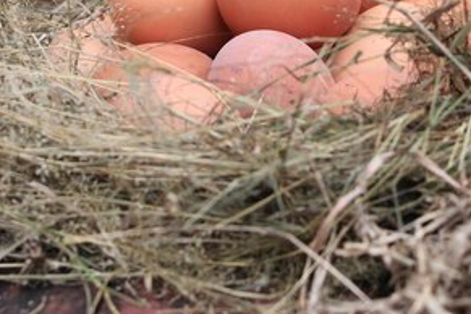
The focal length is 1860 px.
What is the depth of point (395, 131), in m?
0.624
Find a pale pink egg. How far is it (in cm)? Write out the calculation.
Location: (272, 70)
Edges: (214, 59), (332, 83)
Size in pixels = sqrt((332 - 214)^2 + (83 - 59)^2) = 120 px
Actual size: about 4.5 cm
Depth = focal length * actual size / size in pixels = 1860 * 4.5 / 120 = 69.8 cm
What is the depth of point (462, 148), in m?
0.619
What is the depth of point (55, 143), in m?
0.638
